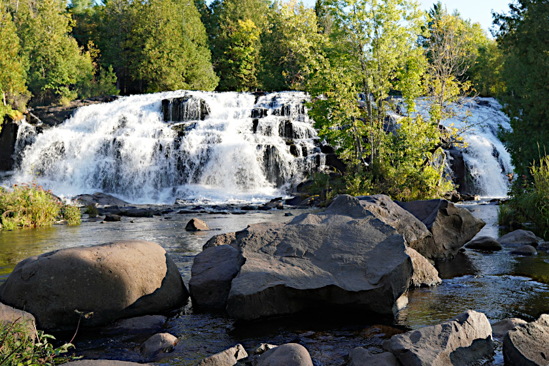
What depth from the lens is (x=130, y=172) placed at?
2308cm

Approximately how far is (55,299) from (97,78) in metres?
39.6

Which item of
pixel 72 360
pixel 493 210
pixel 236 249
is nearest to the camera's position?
pixel 72 360

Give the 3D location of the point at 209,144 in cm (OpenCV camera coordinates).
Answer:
(-345, -206, 2378)

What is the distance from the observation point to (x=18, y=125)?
27.2 metres

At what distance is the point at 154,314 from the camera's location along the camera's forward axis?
4938mm

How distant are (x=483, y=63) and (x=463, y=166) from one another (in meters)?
20.5

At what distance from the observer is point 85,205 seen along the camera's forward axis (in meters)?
18.5

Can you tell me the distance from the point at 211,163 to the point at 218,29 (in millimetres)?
27740

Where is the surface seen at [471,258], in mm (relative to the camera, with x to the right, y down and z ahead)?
(3489, 1337, 7934)

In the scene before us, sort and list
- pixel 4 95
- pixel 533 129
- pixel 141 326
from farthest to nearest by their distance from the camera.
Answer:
pixel 4 95 → pixel 533 129 → pixel 141 326

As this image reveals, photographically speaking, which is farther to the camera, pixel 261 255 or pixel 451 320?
pixel 261 255

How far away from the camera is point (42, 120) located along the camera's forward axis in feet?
93.4

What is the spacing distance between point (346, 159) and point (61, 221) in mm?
10545

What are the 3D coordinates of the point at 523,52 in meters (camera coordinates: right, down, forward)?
(7.46, -3.90, 13.40)

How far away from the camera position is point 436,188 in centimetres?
1537

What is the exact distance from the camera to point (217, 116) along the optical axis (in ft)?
89.5

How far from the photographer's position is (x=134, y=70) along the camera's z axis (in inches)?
1598

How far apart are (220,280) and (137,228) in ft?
25.9

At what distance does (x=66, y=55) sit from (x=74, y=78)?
202cm

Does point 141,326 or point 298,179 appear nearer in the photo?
point 141,326

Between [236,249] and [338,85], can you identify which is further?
[338,85]

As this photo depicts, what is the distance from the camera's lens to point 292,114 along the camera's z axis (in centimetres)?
2642
